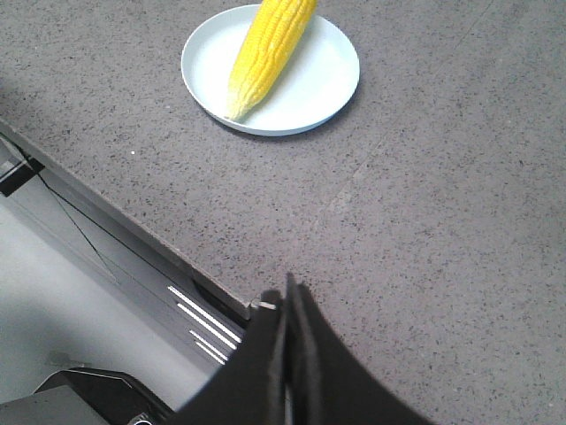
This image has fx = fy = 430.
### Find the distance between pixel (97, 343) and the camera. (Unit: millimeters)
957 millimeters.

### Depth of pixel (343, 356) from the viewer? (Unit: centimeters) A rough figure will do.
8 centimeters.

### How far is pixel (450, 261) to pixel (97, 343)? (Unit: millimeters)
840 millimeters.

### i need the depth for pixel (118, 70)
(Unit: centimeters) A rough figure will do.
46 centimeters.

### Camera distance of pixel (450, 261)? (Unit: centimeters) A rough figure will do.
37 centimeters.

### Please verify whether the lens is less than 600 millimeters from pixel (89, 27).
Yes.

